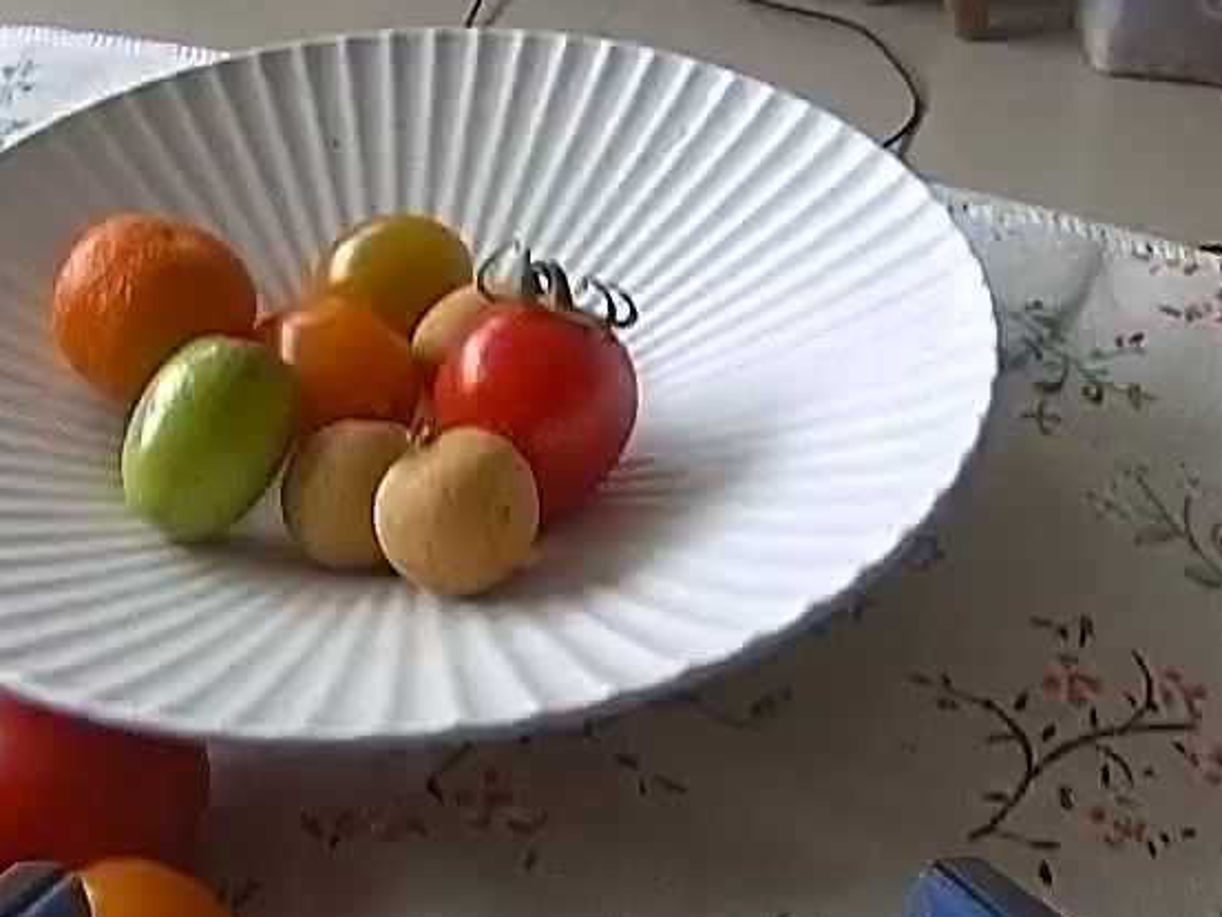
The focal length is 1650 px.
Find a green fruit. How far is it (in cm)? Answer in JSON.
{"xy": [211, 425], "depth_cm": 26.1}
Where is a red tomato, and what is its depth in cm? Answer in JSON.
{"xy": [27, 783], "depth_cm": 21.8}
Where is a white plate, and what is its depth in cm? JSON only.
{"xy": [814, 345], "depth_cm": 28.5}
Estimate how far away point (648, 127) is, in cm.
33.5
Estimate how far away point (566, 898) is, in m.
0.231
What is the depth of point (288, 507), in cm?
26.9
